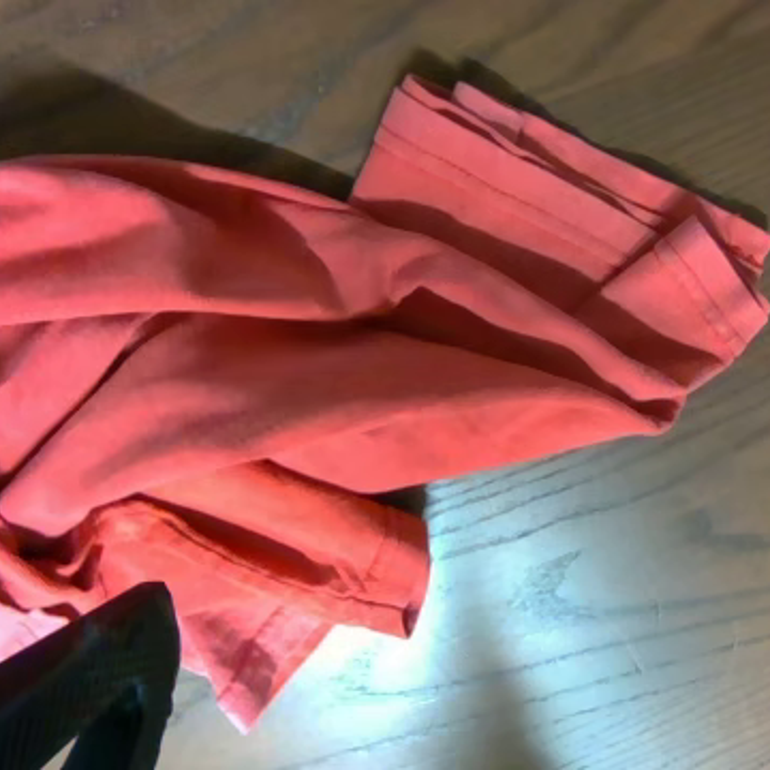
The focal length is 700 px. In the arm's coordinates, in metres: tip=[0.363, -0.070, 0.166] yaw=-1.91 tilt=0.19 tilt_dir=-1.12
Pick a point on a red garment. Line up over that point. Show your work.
Red garment: pixel (150, 351)
Going straight down, the gripper lands at: (426, 365)
Error right in the image: about -0.086 m
Error up in the image: about 0.008 m
Image right, in the arm's axes = (cos(yaw), sin(yaw)) = (cos(-1.91), sin(-1.91)) = (-0.333, -0.943)
Image up, in the arm's axes = (-sin(yaw), cos(yaw)) = (0.943, -0.333)
Move = error right * image right + error up * image up = -0.086 * (-0.333, -0.943) + 0.008 * (0.943, -0.333) = (0.036, 0.078) m
Goal = tip + move = (0.363, -0.070) + (0.036, 0.078) = (0.399, 0.008) m
Length of the move = sqrt(0.036^2 + 0.078^2) = 0.086 m
Lined up before the move (within 0.02 m)? 0.086 >= 0.02, so no
